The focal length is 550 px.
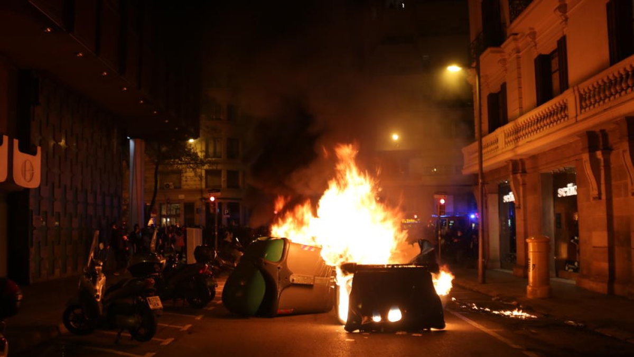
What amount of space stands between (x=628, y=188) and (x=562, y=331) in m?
5.09

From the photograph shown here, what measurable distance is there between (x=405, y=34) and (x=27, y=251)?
112 feet

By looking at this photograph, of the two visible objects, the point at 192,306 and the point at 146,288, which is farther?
the point at 192,306

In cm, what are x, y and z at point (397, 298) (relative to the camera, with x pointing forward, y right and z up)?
(805, 118, -175)

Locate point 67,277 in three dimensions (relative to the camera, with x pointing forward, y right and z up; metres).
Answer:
(16.97, -7.70, -3.06)

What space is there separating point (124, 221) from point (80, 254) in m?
4.89

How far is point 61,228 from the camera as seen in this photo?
1675 centimetres

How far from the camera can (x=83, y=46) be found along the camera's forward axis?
44.5ft

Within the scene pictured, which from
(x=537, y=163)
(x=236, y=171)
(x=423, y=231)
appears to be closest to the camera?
(x=537, y=163)

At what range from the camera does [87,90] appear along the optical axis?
708 inches

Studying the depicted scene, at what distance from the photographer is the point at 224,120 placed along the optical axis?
5175cm

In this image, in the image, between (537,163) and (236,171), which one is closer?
(537,163)

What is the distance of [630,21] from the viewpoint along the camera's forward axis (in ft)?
40.7

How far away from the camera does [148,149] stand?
120 feet

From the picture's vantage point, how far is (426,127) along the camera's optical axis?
3938 cm

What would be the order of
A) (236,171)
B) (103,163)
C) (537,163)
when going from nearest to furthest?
(537,163) < (103,163) < (236,171)

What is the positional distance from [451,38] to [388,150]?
1123cm

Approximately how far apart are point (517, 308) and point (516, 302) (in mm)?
737

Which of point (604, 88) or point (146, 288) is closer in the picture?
point (146, 288)

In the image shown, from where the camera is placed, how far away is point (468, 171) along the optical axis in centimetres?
2225

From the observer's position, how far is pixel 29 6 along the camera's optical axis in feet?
36.3

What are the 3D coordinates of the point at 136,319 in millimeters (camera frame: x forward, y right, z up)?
(7734, -2535, -1975)

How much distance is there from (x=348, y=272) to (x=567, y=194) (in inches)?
405
